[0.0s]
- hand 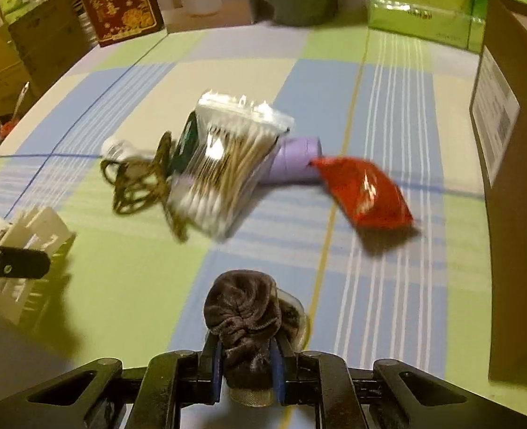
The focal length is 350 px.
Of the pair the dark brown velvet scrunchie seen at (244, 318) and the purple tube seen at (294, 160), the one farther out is the purple tube.
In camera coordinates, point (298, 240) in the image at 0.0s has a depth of 20 centimetres.
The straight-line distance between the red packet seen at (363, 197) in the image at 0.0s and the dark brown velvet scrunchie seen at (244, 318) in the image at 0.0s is 10 centimetres.
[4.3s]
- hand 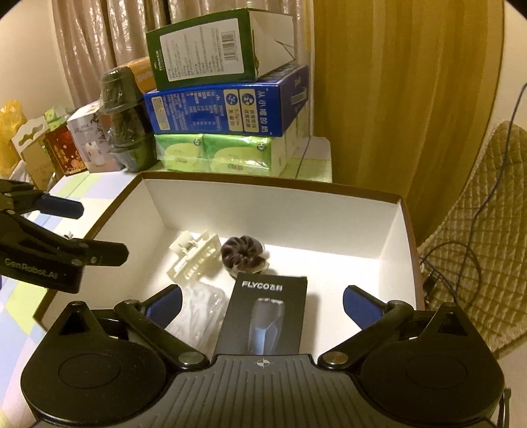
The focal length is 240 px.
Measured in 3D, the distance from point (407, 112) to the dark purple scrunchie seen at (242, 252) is 50 centimetres.
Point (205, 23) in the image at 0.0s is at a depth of 43 centimetres.
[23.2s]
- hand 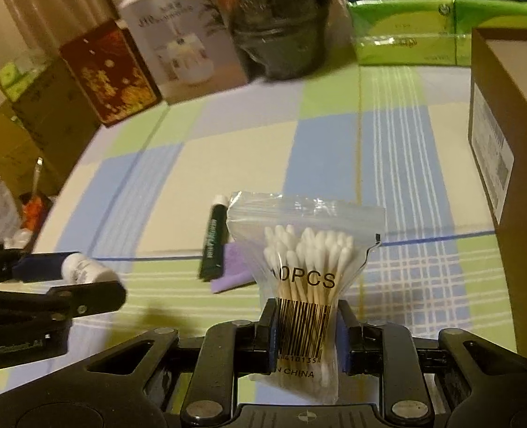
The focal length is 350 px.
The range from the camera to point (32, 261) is 21 centimetres.
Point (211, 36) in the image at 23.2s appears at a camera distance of 41 centimetres.
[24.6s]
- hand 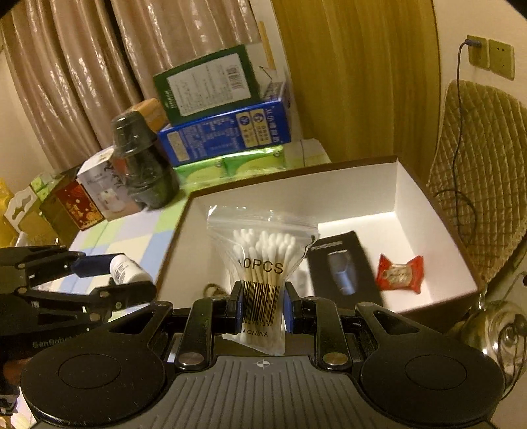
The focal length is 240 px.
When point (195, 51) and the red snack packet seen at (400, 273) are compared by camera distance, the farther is point (195, 51).
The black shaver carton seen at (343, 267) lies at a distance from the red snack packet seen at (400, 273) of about 8 centimetres.
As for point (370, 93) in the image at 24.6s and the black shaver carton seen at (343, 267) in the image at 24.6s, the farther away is point (370, 93) in the image at 24.6s.
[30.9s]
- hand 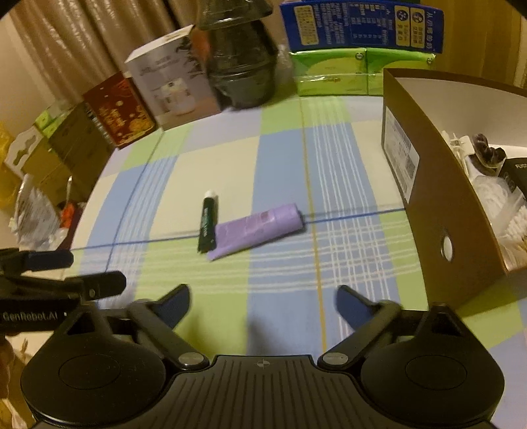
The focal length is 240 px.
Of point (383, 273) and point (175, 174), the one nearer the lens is point (383, 273).
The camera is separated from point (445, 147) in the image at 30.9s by 13 centimetres.
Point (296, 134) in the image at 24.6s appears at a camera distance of 60 centimetres.
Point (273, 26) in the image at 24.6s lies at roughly 50 centimetres from the camera.
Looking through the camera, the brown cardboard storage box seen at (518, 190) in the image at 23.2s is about 16 centimetres away.
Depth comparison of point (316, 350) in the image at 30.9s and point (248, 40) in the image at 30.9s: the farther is point (248, 40) in the image at 30.9s.
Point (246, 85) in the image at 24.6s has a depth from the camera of 39 centimetres.
